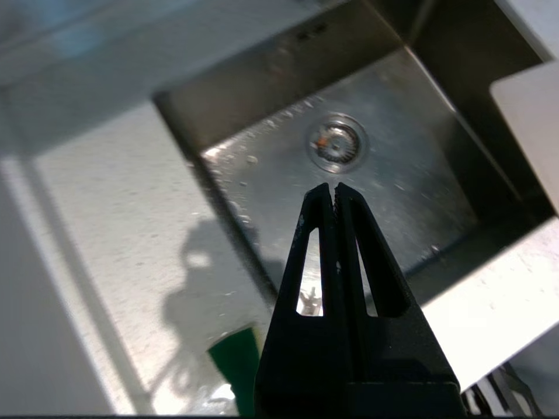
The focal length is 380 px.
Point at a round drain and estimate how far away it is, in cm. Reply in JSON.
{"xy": [337, 142], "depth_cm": 72.8}
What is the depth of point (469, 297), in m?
0.445
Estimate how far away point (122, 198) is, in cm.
41.3
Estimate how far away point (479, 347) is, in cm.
43.2
